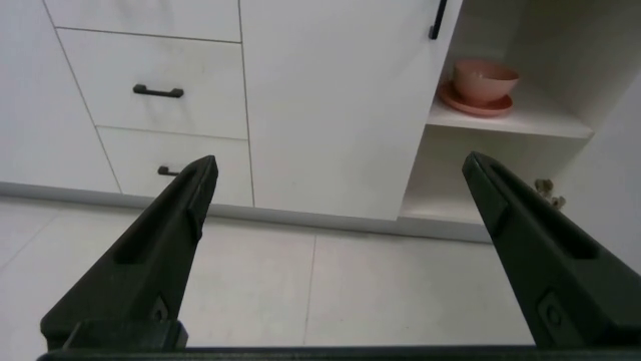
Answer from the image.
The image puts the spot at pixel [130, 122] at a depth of 75.0 cm.
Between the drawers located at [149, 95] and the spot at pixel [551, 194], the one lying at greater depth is the spot at pixel [551, 194].
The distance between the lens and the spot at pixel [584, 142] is 73.3 cm.
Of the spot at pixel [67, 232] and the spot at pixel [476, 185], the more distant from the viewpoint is the spot at pixel [67, 232].
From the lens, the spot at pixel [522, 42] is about 97.4 cm away.
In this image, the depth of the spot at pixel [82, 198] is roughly 97.2 cm.
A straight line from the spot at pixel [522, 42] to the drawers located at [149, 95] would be 103.0 cm long.
